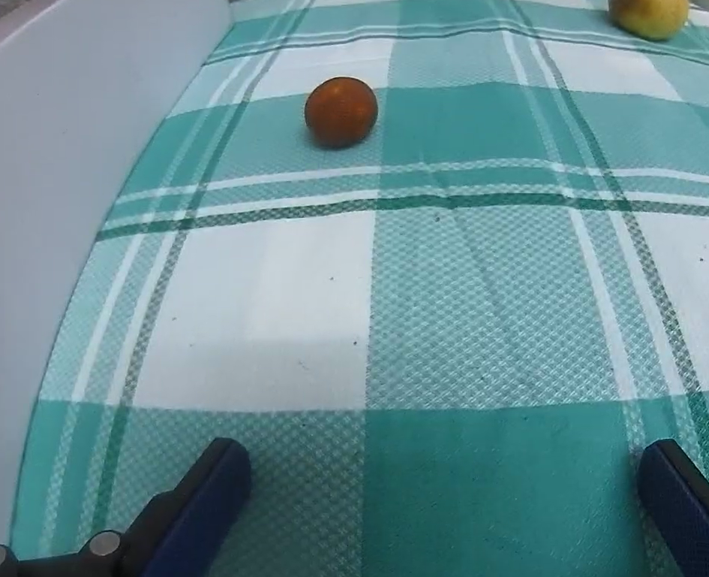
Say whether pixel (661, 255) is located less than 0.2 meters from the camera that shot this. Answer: yes
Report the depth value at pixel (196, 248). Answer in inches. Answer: The depth is 6.7 inches.
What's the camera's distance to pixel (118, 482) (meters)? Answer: Pixel (118, 482) sits about 0.115 meters away.
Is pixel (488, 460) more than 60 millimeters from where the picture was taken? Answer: yes
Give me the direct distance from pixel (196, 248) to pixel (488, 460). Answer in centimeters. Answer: approx 12.7 centimeters
